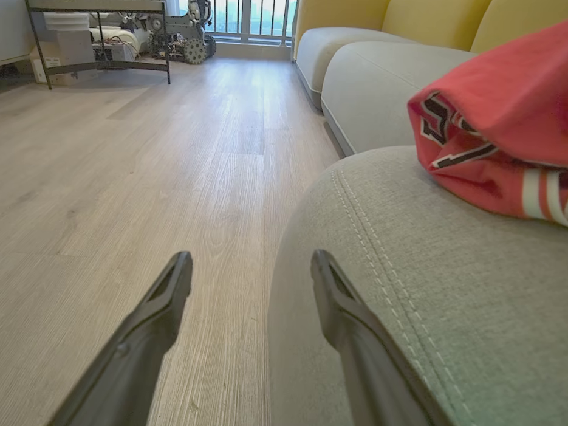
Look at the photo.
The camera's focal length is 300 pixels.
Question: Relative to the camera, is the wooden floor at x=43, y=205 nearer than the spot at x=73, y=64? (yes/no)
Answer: Yes.

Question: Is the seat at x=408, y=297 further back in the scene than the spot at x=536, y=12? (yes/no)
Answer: No.

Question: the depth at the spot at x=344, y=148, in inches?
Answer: 40.7 in.

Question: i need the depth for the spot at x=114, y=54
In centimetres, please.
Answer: 217.1 cm.

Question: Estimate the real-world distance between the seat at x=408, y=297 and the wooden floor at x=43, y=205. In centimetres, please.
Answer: 90.5 cm.

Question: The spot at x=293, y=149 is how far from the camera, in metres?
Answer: 1.175 m.

